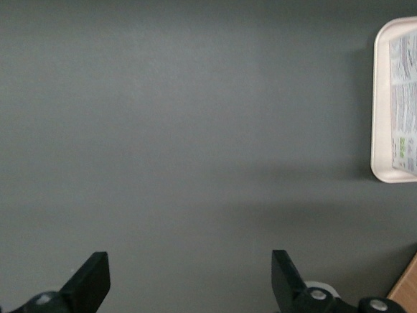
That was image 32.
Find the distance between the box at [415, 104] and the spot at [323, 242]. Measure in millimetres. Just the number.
281
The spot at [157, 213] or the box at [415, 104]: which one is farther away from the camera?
spot at [157, 213]
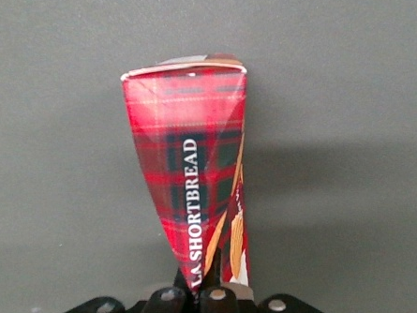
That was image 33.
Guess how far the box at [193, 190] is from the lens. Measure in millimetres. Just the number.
121
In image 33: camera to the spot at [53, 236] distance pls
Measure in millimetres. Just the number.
253
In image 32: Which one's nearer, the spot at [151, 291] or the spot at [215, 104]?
spot at [215, 104]
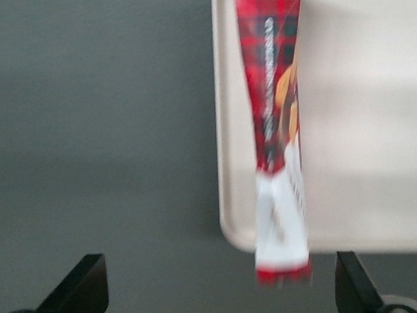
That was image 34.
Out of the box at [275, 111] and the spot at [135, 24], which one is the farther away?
spot at [135, 24]
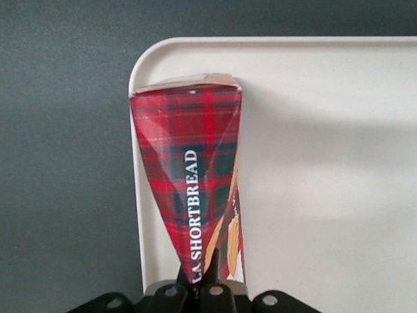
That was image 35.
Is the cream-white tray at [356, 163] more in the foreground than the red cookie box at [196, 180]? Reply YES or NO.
NO
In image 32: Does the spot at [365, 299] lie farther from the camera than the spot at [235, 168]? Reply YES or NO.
NO
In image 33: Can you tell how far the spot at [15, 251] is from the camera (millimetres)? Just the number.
257
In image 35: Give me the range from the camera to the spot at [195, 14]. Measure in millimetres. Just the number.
214
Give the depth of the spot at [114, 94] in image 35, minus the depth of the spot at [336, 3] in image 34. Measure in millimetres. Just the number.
-83
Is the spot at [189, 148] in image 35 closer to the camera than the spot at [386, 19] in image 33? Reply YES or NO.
YES
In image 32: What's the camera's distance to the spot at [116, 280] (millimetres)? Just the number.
577
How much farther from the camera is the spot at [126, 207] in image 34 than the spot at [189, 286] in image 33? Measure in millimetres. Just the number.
269
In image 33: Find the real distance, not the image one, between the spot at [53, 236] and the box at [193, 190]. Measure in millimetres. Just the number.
171
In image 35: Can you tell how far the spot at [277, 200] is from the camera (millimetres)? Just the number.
237
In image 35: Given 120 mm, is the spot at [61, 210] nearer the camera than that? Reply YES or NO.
NO
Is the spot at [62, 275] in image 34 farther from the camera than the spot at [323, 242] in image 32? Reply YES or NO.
NO
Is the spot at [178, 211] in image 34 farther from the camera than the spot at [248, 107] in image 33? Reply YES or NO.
YES
